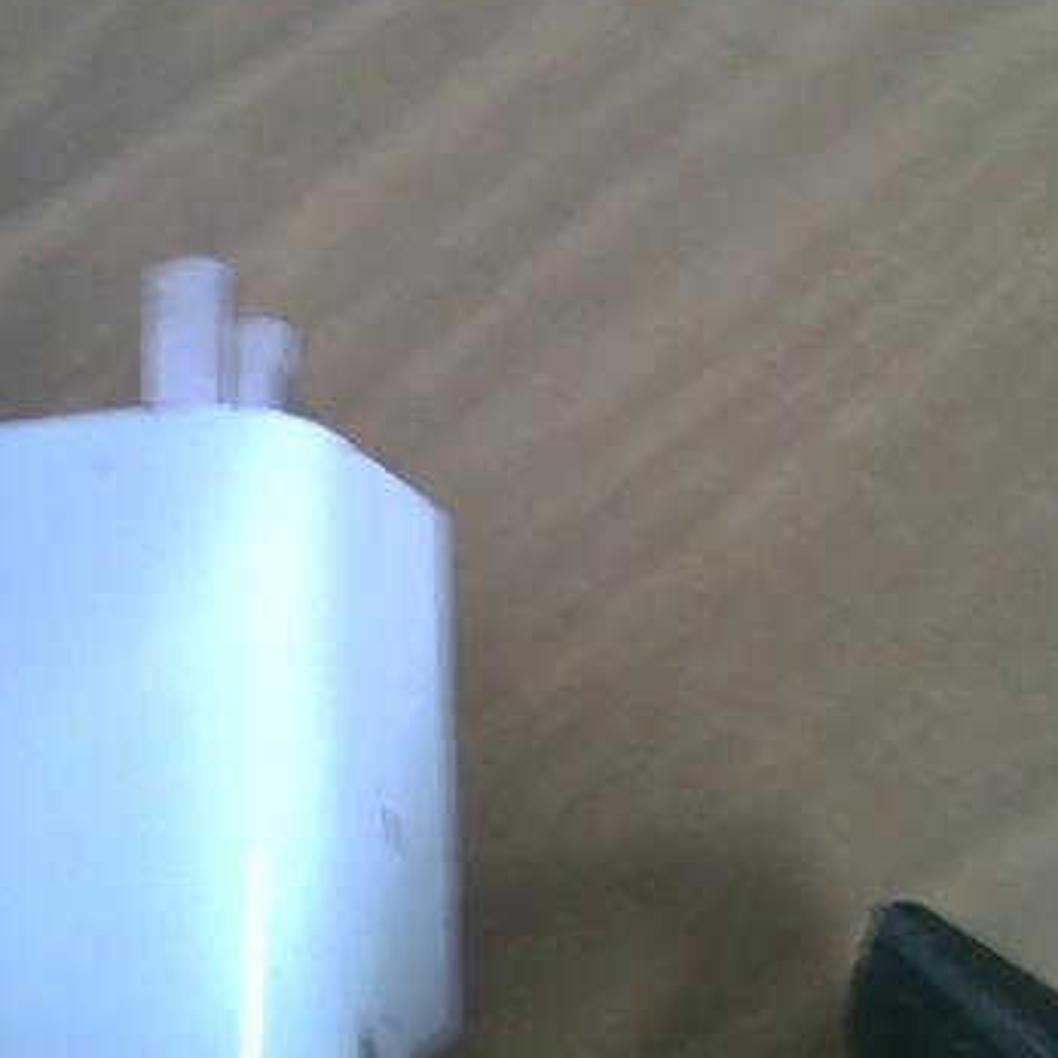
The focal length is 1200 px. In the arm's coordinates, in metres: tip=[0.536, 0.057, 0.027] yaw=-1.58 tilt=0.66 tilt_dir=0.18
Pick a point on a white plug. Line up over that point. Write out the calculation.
White plug: pixel (194, 928)
Spot straight below the gripper: (439, 987)
Error right in the image: about -0.009 m
Error up in the image: about 0.008 m
Image right, in the arm's axes = (cos(yaw), sin(yaw)) = (cos(-1.58), sin(-1.58)) = (-0.009, -1.000)
Image up, in the arm's axes = (-sin(yaw), cos(yaw)) = (1.000, -0.009)
Move = error right * image right + error up * image up = -0.009 * (-0.009, -1.000) + 0.008 * (1.000, -0.009) = (0.008, 0.009) m
Target = tip + move = (0.536, 0.057) + (0.008, 0.009) = (0.544, 0.066) m
Length of the move = sqrt(0.008^2 + 0.009^2) = 0.012 m
Lined up to begin with (within 0.02 m)? 0.012 < 0.02, so yes
